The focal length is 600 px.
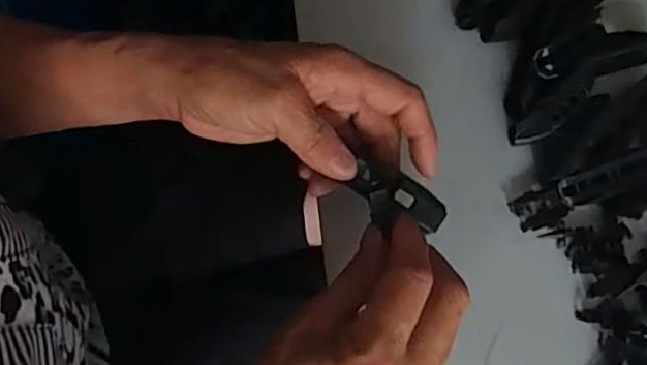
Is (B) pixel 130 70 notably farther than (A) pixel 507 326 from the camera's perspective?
No

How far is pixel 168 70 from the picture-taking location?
0.288m

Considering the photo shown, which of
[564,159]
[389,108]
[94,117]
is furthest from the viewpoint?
[564,159]

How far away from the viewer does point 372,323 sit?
0.260m

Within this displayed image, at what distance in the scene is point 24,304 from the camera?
0.268m

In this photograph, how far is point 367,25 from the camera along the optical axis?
41.0cm

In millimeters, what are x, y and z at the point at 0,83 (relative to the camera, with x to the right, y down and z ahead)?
(-186, -58, 353)

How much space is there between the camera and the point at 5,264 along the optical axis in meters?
0.257

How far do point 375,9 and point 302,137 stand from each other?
6.52 inches

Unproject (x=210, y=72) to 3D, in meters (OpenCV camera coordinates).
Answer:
(-0.052, -0.051, 0.279)

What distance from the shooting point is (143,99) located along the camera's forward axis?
1.025 feet

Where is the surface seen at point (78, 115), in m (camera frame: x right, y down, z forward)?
(-0.137, -0.038, 0.343)

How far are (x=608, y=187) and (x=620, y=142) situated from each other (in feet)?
0.102

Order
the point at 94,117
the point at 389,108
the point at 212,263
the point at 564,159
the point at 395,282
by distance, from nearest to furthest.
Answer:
the point at 395,282 < the point at 389,108 < the point at 94,117 < the point at 564,159 < the point at 212,263

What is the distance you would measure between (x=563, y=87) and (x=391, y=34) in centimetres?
11.9

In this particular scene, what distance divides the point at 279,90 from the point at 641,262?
25.0 cm

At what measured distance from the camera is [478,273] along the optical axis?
1.235ft

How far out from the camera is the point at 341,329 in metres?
0.271

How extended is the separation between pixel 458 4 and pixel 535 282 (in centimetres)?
18.9

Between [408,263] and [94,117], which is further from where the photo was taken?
[94,117]

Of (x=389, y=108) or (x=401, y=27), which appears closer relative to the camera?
(x=389, y=108)

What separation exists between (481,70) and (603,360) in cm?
19.4

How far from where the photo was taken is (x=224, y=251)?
1.639ft
